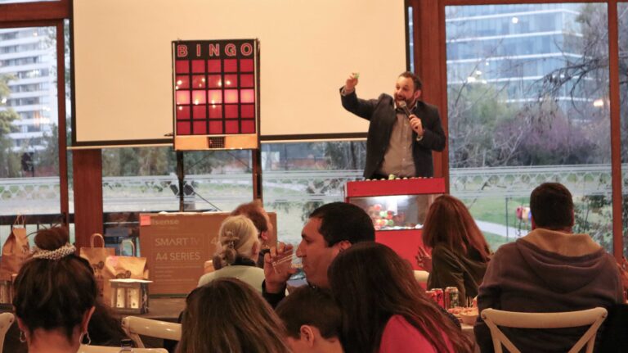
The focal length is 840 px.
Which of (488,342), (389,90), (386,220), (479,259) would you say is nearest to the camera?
(488,342)

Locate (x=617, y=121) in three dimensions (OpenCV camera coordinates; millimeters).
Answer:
(2660, -480, 7336)

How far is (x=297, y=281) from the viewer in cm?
730

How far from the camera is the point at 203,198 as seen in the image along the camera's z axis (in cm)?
738

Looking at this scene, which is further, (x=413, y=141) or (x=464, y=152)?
(x=464, y=152)

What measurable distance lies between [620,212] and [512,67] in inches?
62.5

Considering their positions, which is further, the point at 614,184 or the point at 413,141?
the point at 614,184

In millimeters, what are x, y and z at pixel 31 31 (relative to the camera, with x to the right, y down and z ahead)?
(-2533, -1298, 7512)

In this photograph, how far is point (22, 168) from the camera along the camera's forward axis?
24.8 ft

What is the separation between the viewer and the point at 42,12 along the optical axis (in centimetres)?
743

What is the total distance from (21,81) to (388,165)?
12.0 feet

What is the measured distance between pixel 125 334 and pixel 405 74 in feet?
10.6

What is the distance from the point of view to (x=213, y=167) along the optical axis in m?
7.40

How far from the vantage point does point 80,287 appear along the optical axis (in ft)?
7.53

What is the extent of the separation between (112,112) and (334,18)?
2.04 metres

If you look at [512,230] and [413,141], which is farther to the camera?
[512,230]

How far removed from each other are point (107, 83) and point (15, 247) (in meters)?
1.62

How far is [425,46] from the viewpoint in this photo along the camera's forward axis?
722 cm

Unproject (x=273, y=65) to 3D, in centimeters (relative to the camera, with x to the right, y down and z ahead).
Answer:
(-34, -93, 706)

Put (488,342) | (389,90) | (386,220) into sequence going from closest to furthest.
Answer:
1. (488,342)
2. (386,220)
3. (389,90)

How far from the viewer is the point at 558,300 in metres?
3.43

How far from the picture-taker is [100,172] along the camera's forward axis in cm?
738

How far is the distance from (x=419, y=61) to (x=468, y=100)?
562 mm
